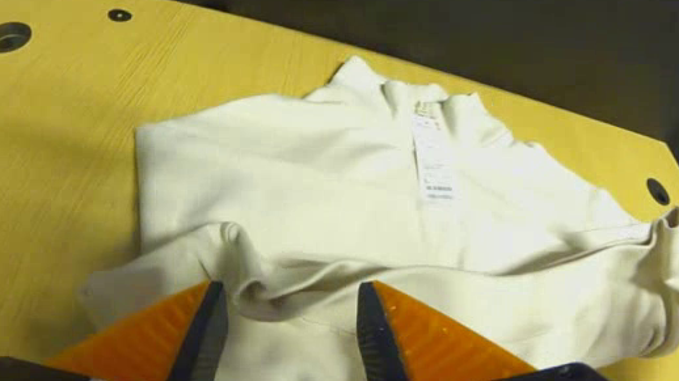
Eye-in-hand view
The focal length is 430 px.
Question: Determine whether the cream-white garment at pixel [382, 212] is positioned farther from the camera than the point at [172, 246].
Answer: Yes.

Question: What distance is the point at [493, 59] from the camera at? Measure in mm. Tell me briefly.
Answer: 435 millimetres from the camera.

Question: Quick one: depth of the point at [289, 229]? Measure in mm. Tell me briefly.
Answer: Depth: 288 millimetres.

Question: Which is farther from the spot the photo was taken from, the point at [477, 291] or the point at [593, 270]? Tell me briefly.
Answer: The point at [593, 270] is the farther one.

